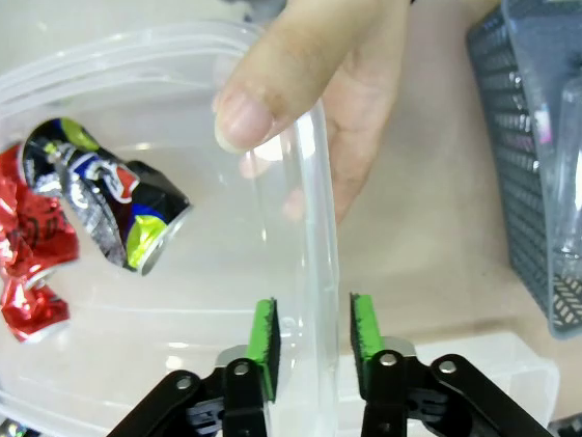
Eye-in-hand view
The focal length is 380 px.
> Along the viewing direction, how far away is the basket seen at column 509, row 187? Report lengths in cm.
32.7 cm
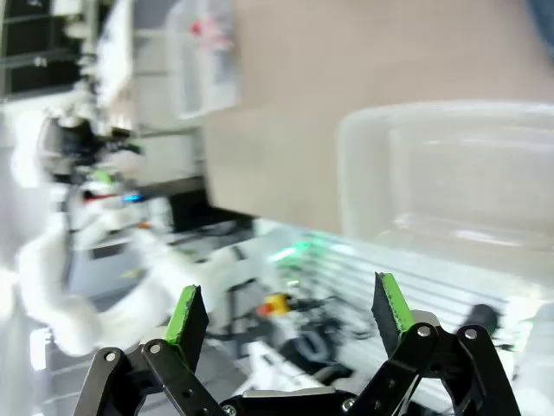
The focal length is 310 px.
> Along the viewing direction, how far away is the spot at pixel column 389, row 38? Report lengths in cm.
41.5 cm
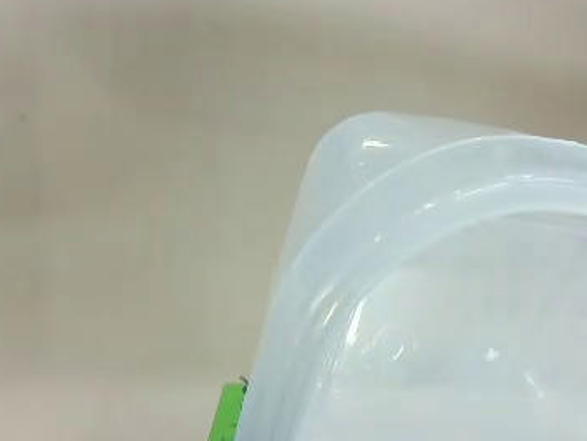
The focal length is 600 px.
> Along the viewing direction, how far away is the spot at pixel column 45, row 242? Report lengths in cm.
33.5 cm
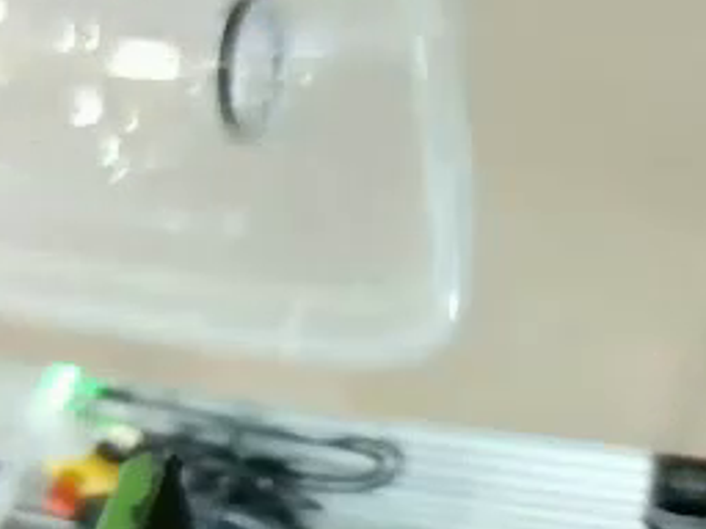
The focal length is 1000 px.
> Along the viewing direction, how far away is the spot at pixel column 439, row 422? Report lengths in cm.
65.3 cm
